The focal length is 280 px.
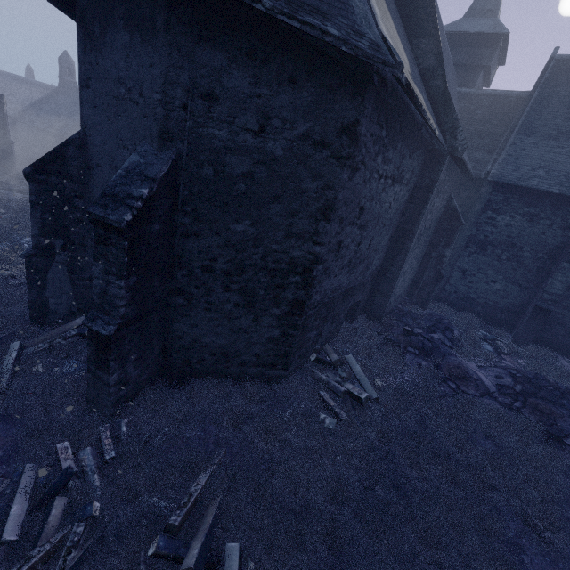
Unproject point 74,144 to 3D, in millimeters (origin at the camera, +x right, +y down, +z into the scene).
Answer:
(-4420, -2944, 5980)

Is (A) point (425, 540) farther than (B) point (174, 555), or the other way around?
(A) point (425, 540)

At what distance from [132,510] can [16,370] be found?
150 inches

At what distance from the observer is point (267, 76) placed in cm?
457

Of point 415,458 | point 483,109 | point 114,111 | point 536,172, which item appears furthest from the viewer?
point 483,109

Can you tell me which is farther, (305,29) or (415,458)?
(415,458)

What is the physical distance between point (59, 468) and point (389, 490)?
18.8 ft

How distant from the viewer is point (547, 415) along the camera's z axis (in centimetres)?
861

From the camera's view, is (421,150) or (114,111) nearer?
(114,111)

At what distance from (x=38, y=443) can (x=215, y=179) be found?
213 inches

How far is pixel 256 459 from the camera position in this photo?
5.41 meters

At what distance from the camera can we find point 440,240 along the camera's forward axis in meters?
13.6

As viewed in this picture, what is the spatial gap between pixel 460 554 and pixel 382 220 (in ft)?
24.6

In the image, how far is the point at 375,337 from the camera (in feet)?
35.1

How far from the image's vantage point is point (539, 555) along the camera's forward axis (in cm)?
505

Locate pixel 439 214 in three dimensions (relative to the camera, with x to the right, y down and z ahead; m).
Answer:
(6.99, -3.20, 12.90)

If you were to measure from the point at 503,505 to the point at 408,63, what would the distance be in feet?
32.9

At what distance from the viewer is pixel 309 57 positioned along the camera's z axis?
4582 millimetres

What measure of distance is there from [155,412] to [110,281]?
2.88 meters

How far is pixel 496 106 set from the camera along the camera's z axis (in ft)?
51.3

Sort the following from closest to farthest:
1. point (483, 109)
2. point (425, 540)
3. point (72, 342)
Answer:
point (425, 540)
point (72, 342)
point (483, 109)

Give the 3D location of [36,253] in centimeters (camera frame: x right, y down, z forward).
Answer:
(-568, -72, 651)

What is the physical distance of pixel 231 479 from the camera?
497cm
